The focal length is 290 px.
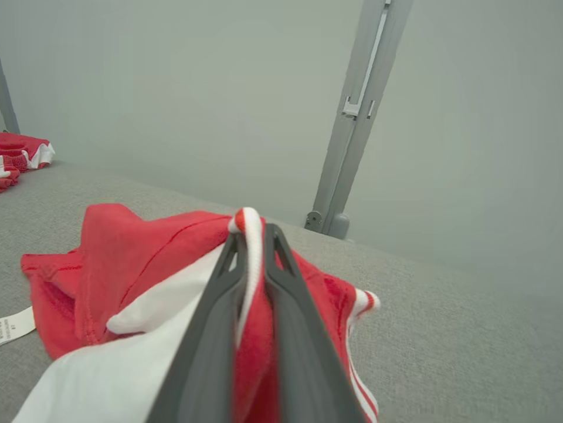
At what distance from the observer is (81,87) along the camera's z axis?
2.308 feet

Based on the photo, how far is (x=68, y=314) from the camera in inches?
8.04

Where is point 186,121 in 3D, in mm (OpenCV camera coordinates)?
(-231, -217, 679)

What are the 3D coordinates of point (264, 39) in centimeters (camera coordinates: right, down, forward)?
(-3.2, -33.5, 55.8)

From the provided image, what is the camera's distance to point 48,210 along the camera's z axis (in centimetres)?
33.2

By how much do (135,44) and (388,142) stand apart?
597mm

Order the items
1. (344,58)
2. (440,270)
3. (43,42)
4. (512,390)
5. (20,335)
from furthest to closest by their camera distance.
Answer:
(43,42), (344,58), (440,270), (512,390), (20,335)

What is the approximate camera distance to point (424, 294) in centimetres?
34.0

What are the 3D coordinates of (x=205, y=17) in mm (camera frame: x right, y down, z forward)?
(-152, -391, 561)

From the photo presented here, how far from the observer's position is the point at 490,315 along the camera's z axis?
0.330 m

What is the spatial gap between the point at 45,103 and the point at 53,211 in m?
0.664

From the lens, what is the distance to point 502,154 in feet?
1.860

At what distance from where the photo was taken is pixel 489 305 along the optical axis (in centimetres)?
34.8

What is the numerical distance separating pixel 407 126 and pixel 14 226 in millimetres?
647

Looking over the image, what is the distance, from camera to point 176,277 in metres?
0.125

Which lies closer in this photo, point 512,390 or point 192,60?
point 512,390

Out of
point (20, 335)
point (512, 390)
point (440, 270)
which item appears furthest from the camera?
point (440, 270)

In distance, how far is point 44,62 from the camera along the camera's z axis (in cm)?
69.4

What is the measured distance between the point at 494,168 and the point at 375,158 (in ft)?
0.682

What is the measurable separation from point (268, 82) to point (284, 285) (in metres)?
0.591

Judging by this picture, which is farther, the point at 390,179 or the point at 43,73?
the point at 43,73

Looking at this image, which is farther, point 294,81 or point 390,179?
point 390,179

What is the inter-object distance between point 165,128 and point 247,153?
22.5cm
